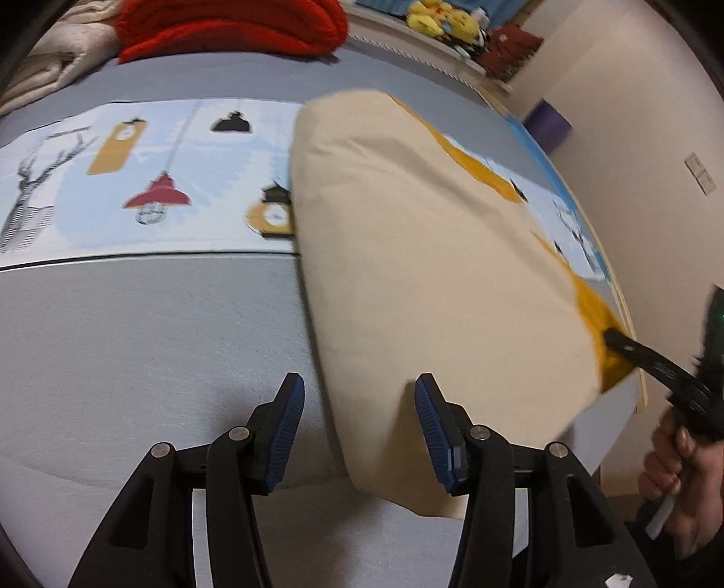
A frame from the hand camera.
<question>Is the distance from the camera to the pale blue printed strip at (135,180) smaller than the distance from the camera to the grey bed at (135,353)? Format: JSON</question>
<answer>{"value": false}</answer>
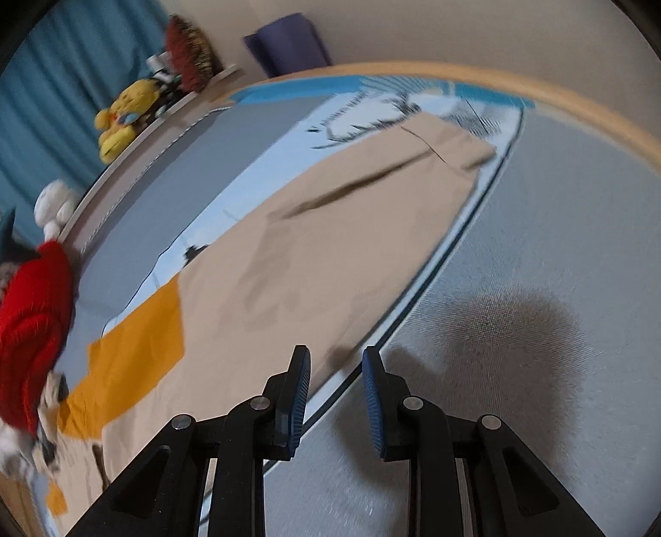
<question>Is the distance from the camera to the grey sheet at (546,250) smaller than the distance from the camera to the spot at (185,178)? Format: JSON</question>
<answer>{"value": true}</answer>
